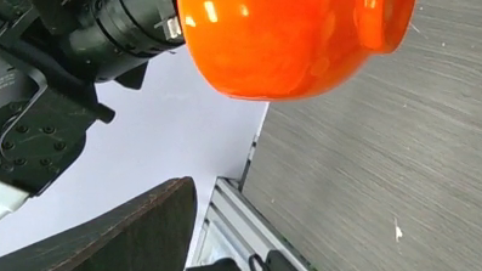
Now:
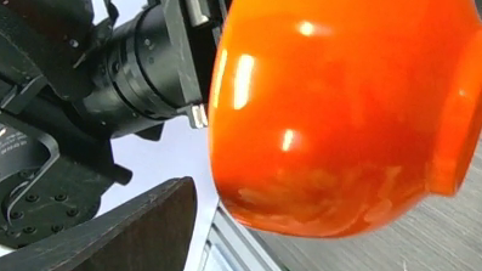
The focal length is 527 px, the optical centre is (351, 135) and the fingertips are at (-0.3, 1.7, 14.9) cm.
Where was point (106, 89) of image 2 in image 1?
[90, 27]
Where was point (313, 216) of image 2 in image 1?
[273, 73]
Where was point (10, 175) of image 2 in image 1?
[1, 107]
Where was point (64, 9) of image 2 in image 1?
out of view
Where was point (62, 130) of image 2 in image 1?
[50, 69]
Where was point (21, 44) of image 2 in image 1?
out of view
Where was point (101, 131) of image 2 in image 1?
[86, 73]
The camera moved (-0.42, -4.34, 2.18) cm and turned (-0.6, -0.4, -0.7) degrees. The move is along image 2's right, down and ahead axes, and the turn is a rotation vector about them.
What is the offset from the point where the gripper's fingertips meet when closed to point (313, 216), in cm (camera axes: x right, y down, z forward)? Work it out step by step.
In image 1: (273, 73)
Lens distortion: small
With the camera's turn undone = (273, 73) rotated by (0.6, 0.4, 0.7) degrees = (277, 67)
Disparity in y = 67 − 216 = -149 px
Pixels from centre = 67 − 135 = -68 px
Depth = (focal length × move down − pixels from centre × move ahead) ÷ disparity = (527 × (-4.34) − (-68) × 2.18) ÷ (-149) = (-2287.18 − (-148.24)) ÷ (-149) = -2138.94 ÷ (-149) = 14.4 cm
Right of the camera = (x − centre x) × depth ÷ focal length = (313 − 351) × 14.4 ÷ 527 = -1.0 cm
Down from the camera = (y − centre y) × depth ÷ focal length = (216 − 135) × 14.4 ÷ 527 = 2.2 cm
Offset = (right, down, depth) − fingertips = (-1.0, 2.2, 14.4) − (-0.3, 1.7, 14.9) = (-0.7, 0.5, -0.5) cm
If I closed now, would that point be between the fingertips? yes
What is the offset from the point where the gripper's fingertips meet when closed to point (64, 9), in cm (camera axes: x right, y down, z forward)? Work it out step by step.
In image 1: out of view, so can't triangulate
Estimated depth ≈ 24.7 cm
Right of the camera ≈ -13.6 cm
Down from the camera ≈ -6.0 cm
Offset = (right, down, depth) − fingertips = (-13.6, -6.0, 24.7) − (-0.3, 1.7, 14.9) = (-13.3, -7.7, 9.8) cm
If I closed now, would that point be between the fingertips? no
